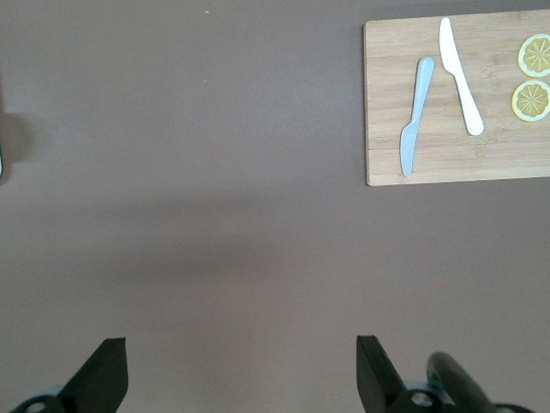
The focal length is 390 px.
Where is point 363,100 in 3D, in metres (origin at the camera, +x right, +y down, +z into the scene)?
(0.132, -0.160, 0.586)

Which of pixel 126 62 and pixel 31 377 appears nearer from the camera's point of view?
pixel 126 62

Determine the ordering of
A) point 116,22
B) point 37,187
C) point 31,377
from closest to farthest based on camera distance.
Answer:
point 116,22 → point 37,187 → point 31,377

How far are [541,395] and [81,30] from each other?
0.94 metres

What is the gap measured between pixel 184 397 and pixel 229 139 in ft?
1.45

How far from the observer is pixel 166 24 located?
22.31 inches

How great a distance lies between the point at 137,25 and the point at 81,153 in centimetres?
21.2

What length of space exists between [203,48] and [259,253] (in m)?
0.32

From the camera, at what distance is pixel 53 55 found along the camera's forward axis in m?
0.57

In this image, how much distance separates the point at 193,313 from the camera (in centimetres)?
63.9

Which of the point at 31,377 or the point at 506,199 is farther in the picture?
the point at 31,377

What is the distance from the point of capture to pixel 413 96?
1.891 ft

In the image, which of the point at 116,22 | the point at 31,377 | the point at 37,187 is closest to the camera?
the point at 116,22

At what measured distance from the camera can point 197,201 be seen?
0.61 m

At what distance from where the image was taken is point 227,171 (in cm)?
60.2

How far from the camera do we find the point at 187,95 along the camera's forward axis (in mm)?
583

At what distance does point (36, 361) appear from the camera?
25.65 inches

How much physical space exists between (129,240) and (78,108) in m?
0.22

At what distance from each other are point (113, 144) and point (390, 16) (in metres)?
0.46

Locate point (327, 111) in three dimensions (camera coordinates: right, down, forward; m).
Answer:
(0.080, -0.144, 0.589)

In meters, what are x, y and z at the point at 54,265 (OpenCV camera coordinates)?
(-0.359, 0.096, 0.626)

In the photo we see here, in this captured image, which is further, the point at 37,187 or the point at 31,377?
the point at 31,377

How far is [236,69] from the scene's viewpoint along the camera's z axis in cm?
57.8
